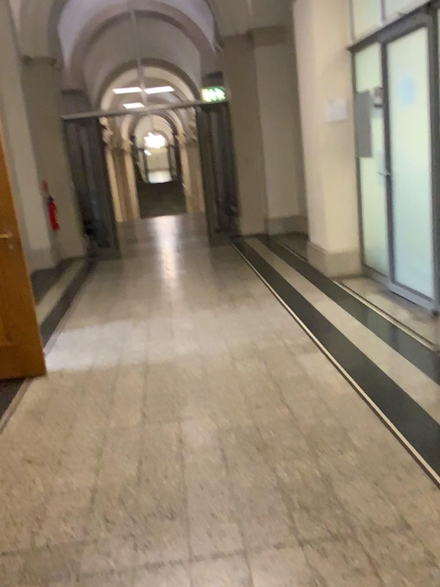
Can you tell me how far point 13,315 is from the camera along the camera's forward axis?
4268mm

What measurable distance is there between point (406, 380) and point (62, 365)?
242cm

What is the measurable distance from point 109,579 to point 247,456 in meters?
0.95

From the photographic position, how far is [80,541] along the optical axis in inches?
93.1

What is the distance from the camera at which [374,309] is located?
501cm

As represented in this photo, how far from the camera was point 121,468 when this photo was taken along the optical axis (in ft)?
9.56

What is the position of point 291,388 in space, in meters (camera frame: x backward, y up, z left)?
(-3.66, -0.56, -0.42)

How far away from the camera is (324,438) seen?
9.85ft

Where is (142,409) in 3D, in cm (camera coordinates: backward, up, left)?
(-360, -67, 45)

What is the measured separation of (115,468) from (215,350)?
5.57 ft

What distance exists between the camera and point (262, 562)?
7.02 ft

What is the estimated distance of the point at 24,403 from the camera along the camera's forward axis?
389 centimetres

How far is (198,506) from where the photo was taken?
252 cm

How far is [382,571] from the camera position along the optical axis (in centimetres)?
204

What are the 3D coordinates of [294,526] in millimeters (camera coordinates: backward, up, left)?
(-2319, -872, -279)
